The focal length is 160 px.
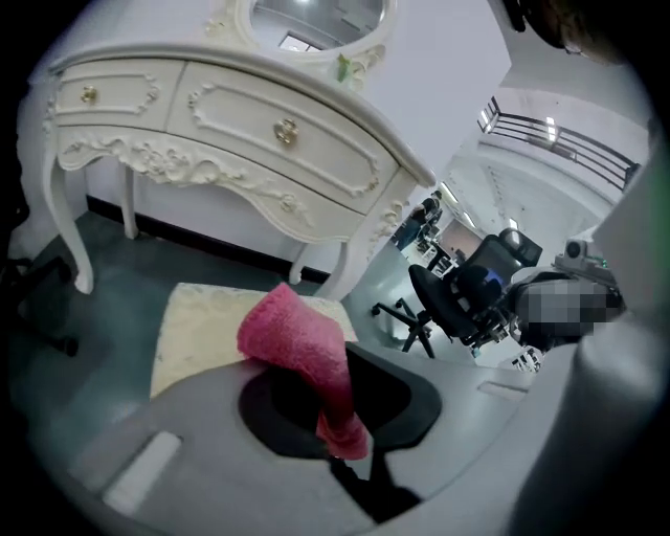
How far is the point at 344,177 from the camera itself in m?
0.241

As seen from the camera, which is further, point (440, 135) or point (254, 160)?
point (440, 135)

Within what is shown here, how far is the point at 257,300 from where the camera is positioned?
258 mm

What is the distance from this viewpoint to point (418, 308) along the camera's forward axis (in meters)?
1.581

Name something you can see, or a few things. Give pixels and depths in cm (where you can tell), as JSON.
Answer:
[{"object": "cloth", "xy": [299, 341]}, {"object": "seat", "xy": [204, 324], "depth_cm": 18.5}]

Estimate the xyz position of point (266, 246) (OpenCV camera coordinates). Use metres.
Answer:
(-0.360, -0.095, 0.796)

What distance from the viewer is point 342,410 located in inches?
2.87

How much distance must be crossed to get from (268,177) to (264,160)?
0.090 ft

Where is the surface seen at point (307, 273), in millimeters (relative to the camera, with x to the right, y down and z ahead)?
(-170, 59, 984)

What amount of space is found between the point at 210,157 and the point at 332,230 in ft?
0.834

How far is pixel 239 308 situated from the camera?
0.759 ft

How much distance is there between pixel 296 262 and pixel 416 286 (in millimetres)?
701

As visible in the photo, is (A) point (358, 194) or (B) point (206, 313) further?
(A) point (358, 194)

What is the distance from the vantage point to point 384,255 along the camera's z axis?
2378mm

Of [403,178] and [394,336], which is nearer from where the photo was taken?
[403,178]

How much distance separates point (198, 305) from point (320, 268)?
0.801m

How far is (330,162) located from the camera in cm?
22.2

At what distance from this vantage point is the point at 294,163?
215 mm
